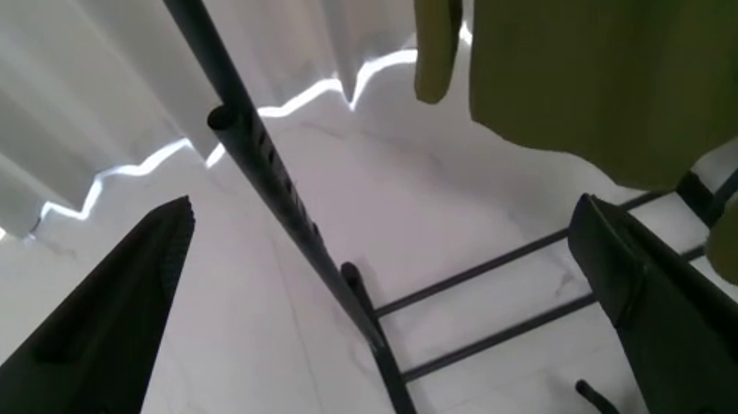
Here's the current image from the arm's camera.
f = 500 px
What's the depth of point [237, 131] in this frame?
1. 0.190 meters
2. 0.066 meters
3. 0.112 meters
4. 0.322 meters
4

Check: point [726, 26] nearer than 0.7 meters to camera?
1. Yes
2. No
1

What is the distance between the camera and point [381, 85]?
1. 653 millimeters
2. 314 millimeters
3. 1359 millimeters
3

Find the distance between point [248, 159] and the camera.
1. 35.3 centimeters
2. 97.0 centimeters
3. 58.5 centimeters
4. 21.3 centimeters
1

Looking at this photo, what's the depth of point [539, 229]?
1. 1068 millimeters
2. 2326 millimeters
1

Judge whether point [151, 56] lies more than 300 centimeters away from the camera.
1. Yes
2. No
2

